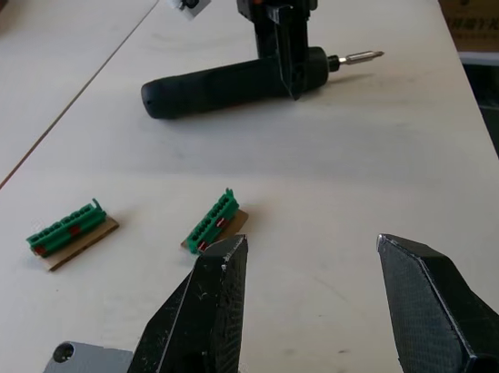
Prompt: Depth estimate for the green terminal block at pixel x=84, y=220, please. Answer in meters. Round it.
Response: The camera is 0.24 m from the green terminal block at pixel x=84, y=220.

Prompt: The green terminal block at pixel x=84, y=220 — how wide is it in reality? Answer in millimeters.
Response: It's about 15 mm across.

